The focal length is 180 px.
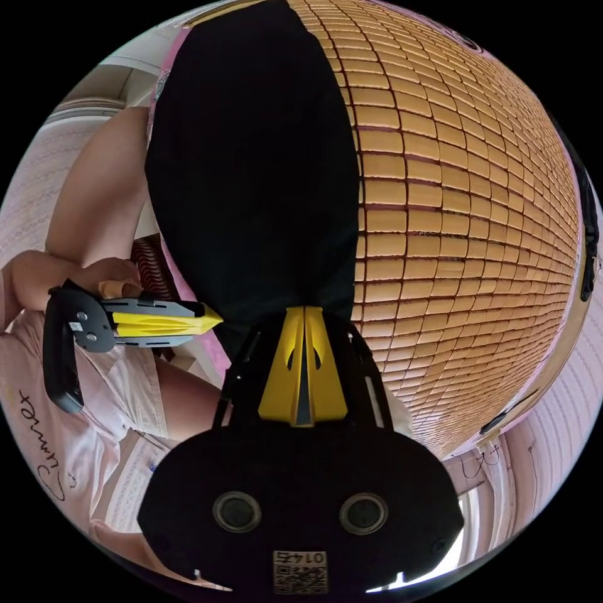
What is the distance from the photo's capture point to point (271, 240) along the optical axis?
137 millimetres

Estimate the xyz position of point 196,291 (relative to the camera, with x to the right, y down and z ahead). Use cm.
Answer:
(-11.8, -1.8, 17.4)

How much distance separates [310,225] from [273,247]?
0.115 feet

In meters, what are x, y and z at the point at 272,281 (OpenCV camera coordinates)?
(-0.028, -0.023, 0.156)

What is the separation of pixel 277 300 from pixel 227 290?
0.052 metres

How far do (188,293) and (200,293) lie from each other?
0.073 ft

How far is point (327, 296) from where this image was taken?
6.31 inches

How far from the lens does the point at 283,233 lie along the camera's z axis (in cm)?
13.4

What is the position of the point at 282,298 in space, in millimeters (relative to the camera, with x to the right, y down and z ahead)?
(-19, -8, 164)

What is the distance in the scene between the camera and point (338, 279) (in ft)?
0.497

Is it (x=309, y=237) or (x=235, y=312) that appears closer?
(x=309, y=237)

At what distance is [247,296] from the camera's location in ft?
0.542

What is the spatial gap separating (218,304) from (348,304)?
0.134m

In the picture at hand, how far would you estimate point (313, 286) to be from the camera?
0.508 ft

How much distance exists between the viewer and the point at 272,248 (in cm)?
14.0

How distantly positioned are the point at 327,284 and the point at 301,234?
1.93 inches

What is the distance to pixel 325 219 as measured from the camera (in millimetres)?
125

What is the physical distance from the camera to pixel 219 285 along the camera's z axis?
163mm

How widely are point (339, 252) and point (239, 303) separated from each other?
10.8cm
